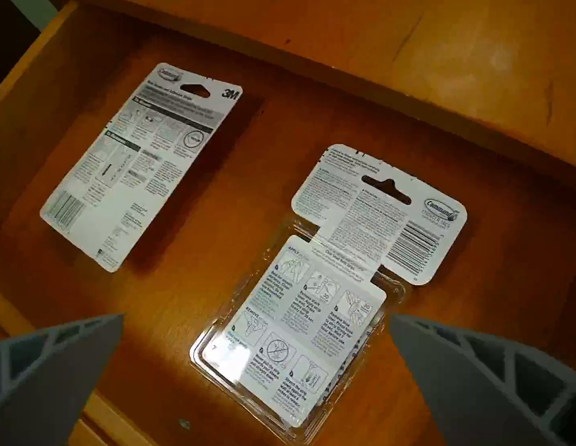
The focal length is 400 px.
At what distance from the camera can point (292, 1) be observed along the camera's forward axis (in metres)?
0.217

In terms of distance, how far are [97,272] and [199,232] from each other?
0.295 ft

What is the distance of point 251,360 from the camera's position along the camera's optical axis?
0.230 metres

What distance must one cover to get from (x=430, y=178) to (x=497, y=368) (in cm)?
21.9

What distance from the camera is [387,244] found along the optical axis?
23.9 cm

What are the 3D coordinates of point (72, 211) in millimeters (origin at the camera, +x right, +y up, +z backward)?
(-167, 9, -288)

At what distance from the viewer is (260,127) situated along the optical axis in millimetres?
313

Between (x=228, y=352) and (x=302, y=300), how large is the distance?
0.055 m

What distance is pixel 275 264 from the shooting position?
247mm

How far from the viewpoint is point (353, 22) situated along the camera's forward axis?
205mm

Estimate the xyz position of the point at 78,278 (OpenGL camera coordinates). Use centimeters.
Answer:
(-16.7, -4.5, -29.8)

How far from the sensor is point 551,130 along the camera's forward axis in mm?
170

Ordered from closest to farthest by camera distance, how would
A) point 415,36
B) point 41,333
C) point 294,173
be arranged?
point 41,333, point 415,36, point 294,173

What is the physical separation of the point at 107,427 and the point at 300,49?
221mm

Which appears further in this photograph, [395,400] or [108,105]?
[108,105]

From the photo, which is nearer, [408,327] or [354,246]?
[408,327]

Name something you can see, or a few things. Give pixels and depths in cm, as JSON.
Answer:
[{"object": "blister pack", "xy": [311, 321], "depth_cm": 23.1}]

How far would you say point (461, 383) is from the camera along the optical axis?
0.257 ft
